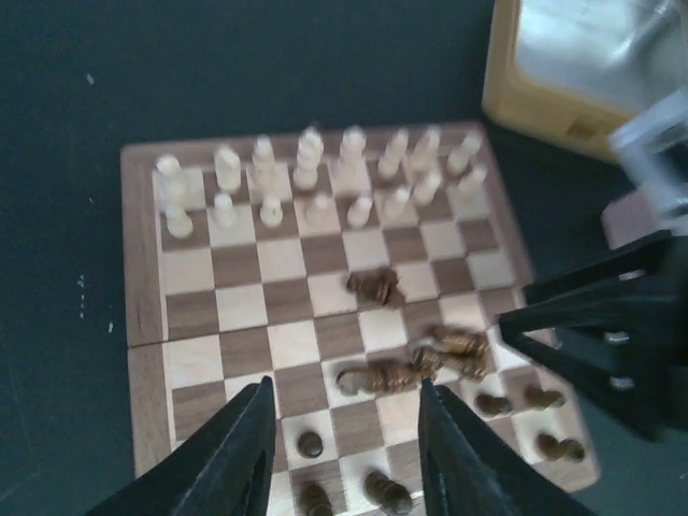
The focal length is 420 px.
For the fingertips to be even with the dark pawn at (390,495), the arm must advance 0.070 m.
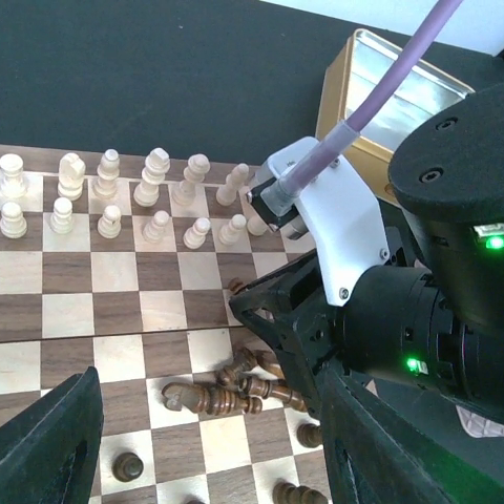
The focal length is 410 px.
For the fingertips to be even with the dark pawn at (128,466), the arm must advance 0.079 m.
